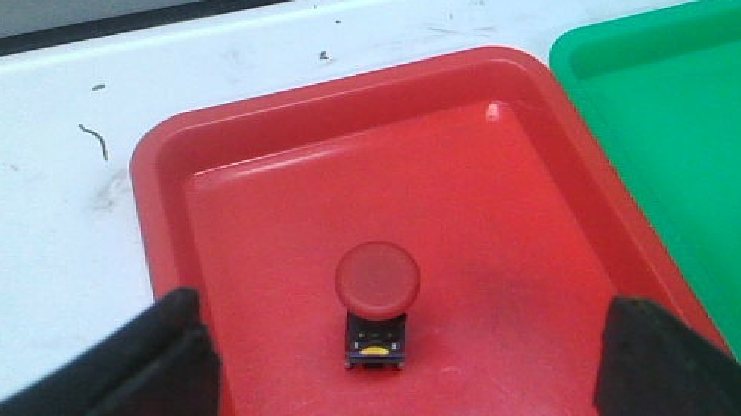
The red button near <378, 277> has a depth from the camera of 13 inches.
